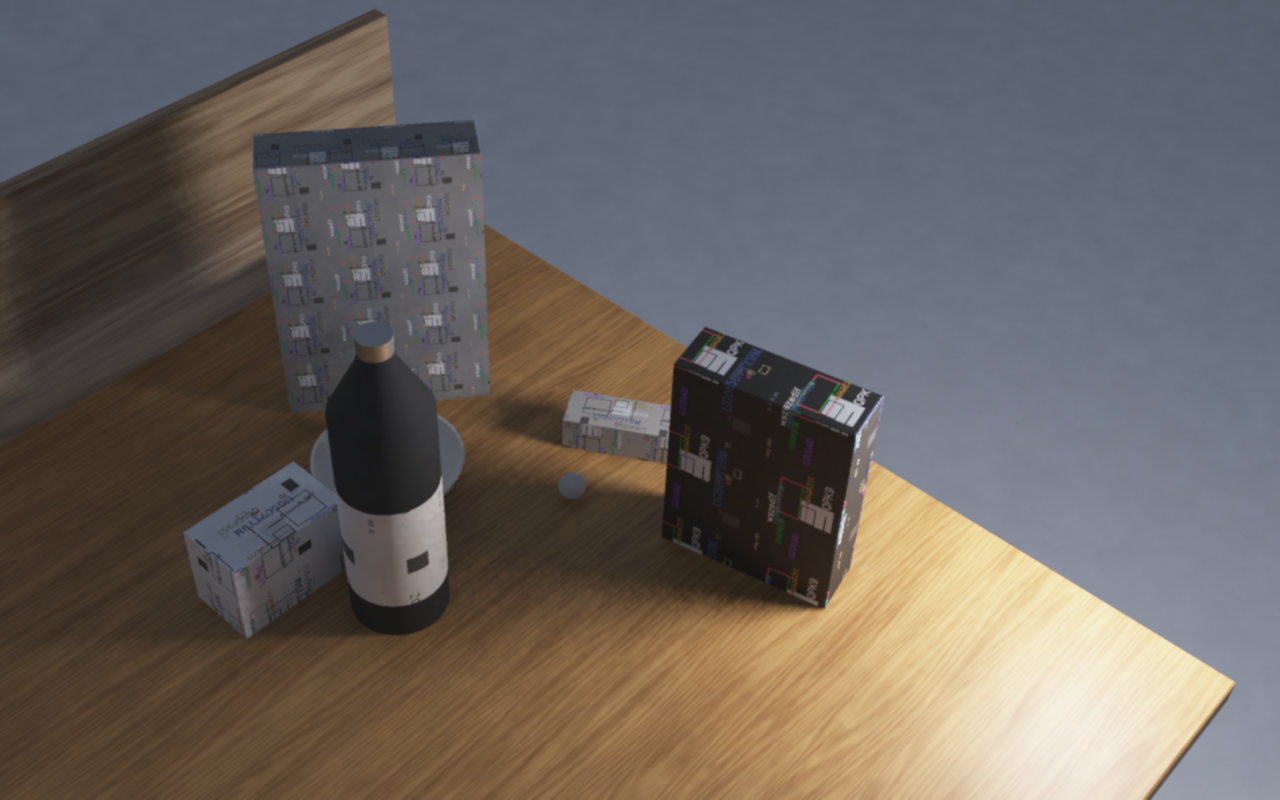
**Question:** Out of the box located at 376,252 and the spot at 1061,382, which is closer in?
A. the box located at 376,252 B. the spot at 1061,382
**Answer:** A.

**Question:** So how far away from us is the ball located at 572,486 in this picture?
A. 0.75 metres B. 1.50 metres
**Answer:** B.

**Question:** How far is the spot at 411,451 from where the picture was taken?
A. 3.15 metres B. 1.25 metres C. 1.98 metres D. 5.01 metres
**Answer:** B.

